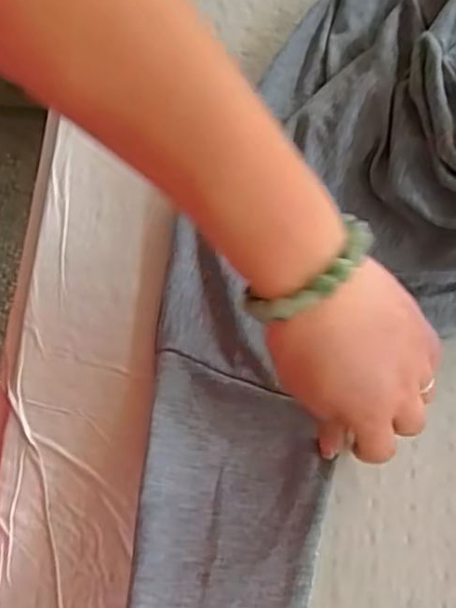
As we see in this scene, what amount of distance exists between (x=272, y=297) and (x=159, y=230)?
18.6 centimetres

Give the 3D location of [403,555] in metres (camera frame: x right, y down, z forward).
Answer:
(0.120, 0.173, 0.411)

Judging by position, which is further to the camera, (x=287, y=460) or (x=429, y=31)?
(x=429, y=31)

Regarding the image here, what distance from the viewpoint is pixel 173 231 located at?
48.6cm

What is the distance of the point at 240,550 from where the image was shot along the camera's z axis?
1.229ft

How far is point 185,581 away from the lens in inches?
14.31

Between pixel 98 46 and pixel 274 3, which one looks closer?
pixel 98 46

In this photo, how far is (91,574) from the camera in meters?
0.42

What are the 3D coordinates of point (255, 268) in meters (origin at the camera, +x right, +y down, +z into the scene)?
(0.014, -0.016, 0.327)

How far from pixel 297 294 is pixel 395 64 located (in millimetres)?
254

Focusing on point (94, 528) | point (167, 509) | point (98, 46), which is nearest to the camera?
point (98, 46)

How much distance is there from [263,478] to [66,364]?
0.558 feet

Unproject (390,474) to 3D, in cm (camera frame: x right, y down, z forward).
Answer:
(11.3, 12.0, 42.7)

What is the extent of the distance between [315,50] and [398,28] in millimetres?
64

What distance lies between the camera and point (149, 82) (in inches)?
11.08

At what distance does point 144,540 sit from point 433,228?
0.30 meters

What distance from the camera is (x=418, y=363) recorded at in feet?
1.20

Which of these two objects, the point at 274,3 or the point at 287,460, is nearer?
the point at 287,460

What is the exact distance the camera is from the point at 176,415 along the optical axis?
16.89 inches

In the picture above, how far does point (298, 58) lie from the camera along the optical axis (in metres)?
0.52

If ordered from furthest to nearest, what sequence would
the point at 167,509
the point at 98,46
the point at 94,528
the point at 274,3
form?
the point at 274,3 > the point at 94,528 > the point at 167,509 > the point at 98,46

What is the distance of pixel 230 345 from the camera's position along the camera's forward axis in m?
0.47
